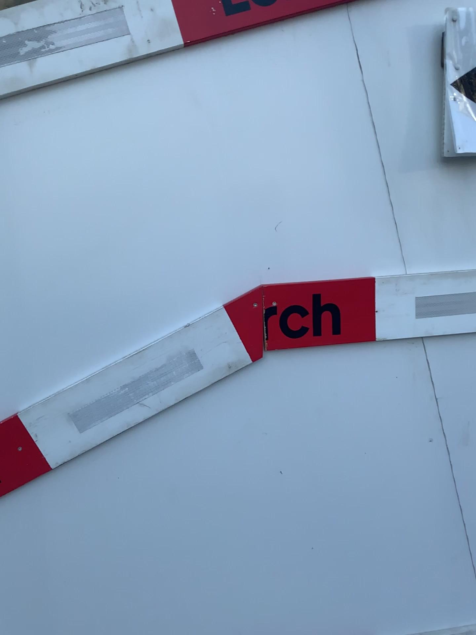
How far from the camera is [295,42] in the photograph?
1.10 metres

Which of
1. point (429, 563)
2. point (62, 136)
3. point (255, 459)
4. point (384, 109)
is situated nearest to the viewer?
point (62, 136)

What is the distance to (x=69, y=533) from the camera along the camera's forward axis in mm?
1211

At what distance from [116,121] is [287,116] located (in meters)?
0.36

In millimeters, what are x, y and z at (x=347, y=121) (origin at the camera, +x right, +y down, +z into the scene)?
(238, -409, 1141)

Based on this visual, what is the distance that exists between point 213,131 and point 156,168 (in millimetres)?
143

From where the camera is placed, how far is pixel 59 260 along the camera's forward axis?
1.11 meters

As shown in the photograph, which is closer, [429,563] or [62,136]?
[62,136]

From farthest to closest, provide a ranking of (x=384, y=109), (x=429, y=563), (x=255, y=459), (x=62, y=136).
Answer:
(x=429, y=563) → (x=255, y=459) → (x=384, y=109) → (x=62, y=136)

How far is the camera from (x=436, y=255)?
3.98ft

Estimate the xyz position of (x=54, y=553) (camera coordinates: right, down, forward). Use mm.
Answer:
(-422, 561, 1220)

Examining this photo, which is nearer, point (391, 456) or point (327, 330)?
point (327, 330)

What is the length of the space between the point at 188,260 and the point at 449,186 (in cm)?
61

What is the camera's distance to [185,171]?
43.8 inches

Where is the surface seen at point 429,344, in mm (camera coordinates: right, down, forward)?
(453, 81, 1243)

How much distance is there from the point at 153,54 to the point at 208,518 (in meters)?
1.03

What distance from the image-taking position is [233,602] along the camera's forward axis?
50.8 inches

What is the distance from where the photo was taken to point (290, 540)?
128 centimetres

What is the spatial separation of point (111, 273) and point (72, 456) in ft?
1.36

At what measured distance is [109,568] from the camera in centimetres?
124

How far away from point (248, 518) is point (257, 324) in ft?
1.56

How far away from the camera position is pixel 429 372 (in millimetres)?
1260

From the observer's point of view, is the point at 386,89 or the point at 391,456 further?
the point at 391,456
